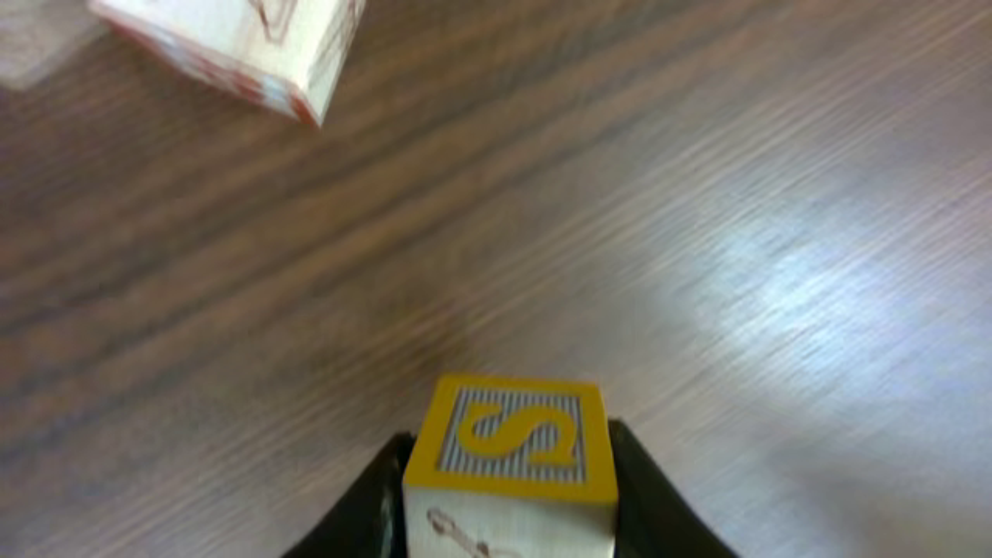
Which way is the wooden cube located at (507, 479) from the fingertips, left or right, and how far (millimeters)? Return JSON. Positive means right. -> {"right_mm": 3}
